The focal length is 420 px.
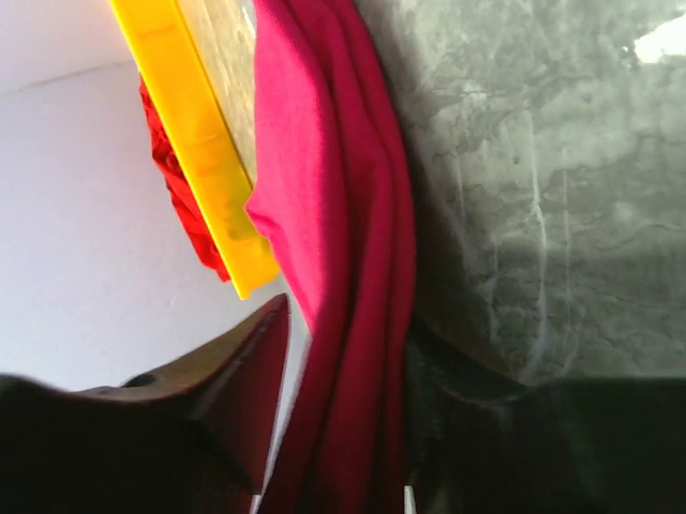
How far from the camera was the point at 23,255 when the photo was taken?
62.5cm

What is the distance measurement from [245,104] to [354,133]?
232 millimetres

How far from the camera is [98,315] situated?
660 millimetres

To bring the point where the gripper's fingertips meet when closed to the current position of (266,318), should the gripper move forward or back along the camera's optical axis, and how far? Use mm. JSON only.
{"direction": "back", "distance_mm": 29}

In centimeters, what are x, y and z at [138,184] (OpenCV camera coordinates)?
(-33.8, -11.1, 66.5)

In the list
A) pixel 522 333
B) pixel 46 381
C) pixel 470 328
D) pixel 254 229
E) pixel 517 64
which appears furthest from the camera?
pixel 46 381

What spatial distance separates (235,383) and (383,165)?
0.203ft

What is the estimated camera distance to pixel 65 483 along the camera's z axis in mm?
40

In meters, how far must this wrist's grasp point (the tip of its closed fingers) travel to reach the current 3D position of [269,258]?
0.363

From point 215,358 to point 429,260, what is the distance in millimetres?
68

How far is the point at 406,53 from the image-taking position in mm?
96

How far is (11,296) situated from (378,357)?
735mm

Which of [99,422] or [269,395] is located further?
[269,395]

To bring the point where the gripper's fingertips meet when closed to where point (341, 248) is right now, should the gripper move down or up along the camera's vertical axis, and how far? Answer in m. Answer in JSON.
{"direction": "up", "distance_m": 0.020}

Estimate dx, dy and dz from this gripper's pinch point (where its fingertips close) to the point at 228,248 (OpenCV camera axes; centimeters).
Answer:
(-13.3, -2.5, 32.6)

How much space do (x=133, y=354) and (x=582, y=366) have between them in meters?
0.732

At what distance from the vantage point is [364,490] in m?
0.095

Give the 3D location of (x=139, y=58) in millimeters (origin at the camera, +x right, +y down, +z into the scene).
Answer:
(-222, -206, 437)

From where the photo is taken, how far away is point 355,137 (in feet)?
0.349

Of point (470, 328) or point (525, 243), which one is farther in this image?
point (470, 328)

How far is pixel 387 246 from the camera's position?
107 mm

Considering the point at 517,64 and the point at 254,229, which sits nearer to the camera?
the point at 517,64

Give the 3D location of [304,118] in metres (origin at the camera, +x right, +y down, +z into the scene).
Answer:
(-0.012, -0.037, 0.113)

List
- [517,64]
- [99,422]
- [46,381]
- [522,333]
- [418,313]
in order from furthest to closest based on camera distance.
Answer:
[46,381] > [418,313] > [522,333] > [517,64] > [99,422]

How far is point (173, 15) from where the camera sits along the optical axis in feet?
1.483

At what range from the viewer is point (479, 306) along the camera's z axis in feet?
0.368

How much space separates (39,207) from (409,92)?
0.715 meters
